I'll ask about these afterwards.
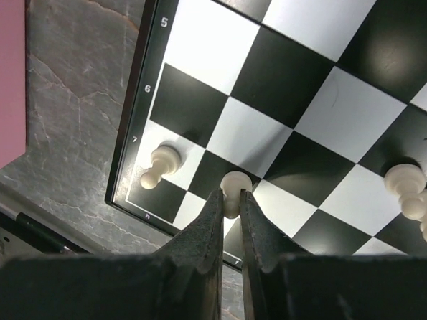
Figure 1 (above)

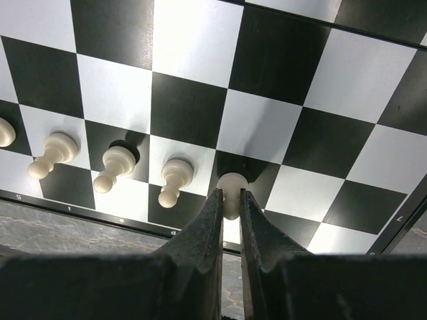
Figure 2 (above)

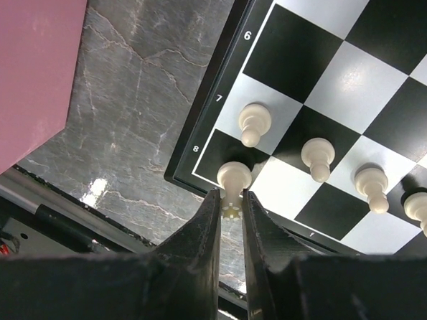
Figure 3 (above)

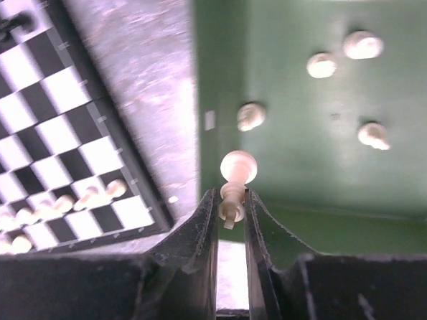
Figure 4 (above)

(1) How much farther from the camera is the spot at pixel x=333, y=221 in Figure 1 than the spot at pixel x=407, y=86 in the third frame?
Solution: 1.1 inches
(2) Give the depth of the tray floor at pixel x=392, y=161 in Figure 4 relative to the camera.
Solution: 9.5 inches
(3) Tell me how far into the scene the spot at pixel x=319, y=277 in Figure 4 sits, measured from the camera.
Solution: 1.3 inches
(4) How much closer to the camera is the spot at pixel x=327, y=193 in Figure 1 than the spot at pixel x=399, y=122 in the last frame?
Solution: 3.3 inches
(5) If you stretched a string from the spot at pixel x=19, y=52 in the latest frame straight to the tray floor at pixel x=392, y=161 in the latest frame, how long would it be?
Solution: 12.8 inches
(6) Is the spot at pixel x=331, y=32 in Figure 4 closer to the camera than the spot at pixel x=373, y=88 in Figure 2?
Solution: no
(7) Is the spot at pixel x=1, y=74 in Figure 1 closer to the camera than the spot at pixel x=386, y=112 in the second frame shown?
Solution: no
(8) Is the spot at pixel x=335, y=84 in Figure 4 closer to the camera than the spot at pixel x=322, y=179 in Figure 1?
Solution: no
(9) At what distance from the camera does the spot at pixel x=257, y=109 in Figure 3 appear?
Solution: 5.6 inches
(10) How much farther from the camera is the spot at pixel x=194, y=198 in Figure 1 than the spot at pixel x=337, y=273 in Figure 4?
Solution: 5.6 inches
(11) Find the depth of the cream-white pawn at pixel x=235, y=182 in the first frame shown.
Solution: 5.9 inches
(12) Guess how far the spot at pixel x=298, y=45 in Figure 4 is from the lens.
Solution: 8.9 inches
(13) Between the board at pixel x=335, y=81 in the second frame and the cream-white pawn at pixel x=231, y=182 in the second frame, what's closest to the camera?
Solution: the board
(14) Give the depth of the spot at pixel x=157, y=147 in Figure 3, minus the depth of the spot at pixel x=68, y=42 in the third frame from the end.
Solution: 2.5 inches
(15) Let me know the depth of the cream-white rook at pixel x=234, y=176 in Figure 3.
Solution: 6.1 inches
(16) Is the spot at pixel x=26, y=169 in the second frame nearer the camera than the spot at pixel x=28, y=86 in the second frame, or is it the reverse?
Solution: the spot at pixel x=28, y=86 in the second frame
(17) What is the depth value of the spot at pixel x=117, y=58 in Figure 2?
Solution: 5.0 inches
